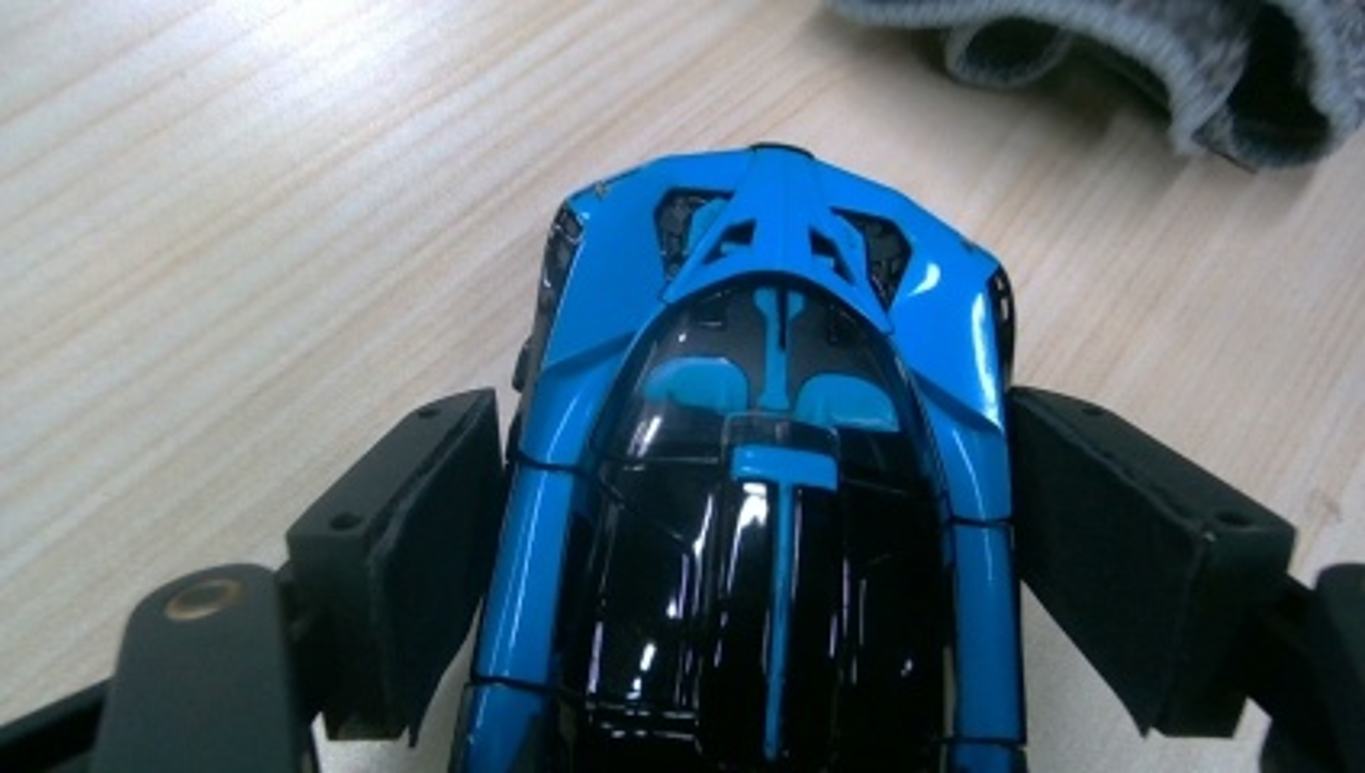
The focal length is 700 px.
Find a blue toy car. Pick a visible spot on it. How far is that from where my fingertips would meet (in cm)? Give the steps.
Where the fingertips would meet: at (746, 426), depth ~ 11.2 cm
Blue toy car: at (751, 613), depth ~ 6.9 cm
Forward = object depth - fingertip depth = 6.9 - 11.2 = -4.3 cm
Right of the fingertips ~ -0.4 cm
Down from the fingertips ~ 1.6 cm
Total distance = sqrt(forward**2 + right**2 + down**2) = sqrt((-4.3)**2 + (-0.4)**2 + 1.6**2) = 4.6 cm
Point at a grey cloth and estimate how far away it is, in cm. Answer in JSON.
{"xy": [1247, 62], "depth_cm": 13.3}
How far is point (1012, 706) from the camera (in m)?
0.07
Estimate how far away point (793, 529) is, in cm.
7.2
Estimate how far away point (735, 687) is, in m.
0.07
